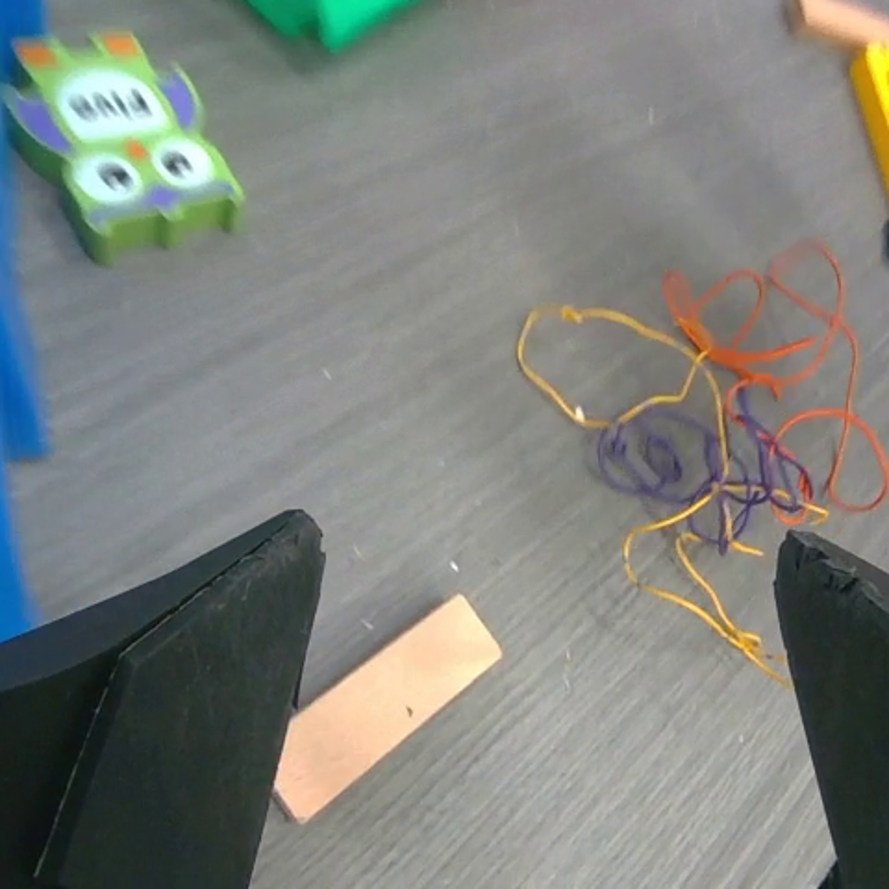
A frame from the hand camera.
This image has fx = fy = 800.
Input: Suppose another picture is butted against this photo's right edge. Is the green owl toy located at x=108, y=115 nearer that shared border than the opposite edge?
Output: no
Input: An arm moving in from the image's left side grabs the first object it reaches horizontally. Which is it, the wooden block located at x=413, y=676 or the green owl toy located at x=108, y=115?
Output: the green owl toy
